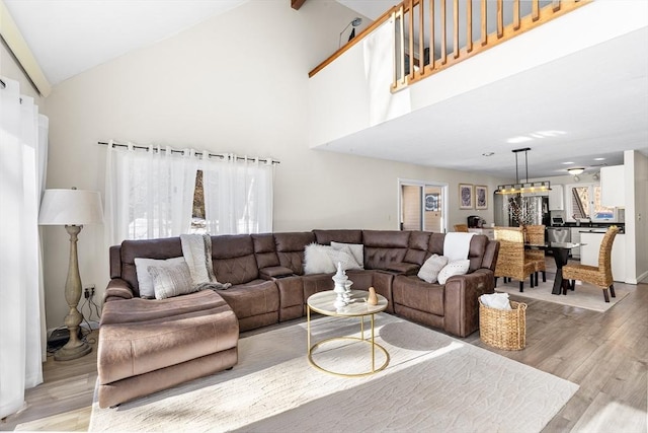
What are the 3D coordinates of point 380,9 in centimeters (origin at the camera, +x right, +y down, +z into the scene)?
(105, -388, 554)

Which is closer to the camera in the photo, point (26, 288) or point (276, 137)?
point (26, 288)

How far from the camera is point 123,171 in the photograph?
3250 mm

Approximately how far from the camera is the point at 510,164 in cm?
638

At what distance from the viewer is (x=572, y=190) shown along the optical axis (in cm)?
778

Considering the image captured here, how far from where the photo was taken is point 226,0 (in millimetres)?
3525

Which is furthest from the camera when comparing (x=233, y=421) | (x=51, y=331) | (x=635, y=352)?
(x=51, y=331)

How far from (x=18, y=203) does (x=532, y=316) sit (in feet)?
15.7

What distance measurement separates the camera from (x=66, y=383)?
7.13 feet

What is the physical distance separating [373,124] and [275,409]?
306 centimetres

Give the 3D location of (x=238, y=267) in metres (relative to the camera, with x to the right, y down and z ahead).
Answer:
(-1.03, 0.61, 3.56)

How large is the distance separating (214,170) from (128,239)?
1.27m

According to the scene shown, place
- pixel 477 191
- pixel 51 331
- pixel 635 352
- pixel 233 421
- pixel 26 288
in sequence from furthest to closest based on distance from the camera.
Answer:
1. pixel 477 191
2. pixel 51 331
3. pixel 635 352
4. pixel 26 288
5. pixel 233 421

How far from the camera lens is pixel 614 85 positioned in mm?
2514

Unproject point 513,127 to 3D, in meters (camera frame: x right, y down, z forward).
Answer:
(2.38, -1.12, 3.70)

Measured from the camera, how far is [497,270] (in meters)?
4.72

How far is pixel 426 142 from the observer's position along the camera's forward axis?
447 cm

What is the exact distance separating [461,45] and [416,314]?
558 centimetres

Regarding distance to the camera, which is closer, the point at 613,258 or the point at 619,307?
the point at 619,307

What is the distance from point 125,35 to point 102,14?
22.7 inches

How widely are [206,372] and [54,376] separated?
1216mm

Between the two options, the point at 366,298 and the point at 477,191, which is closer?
the point at 366,298

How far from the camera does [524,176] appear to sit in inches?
318
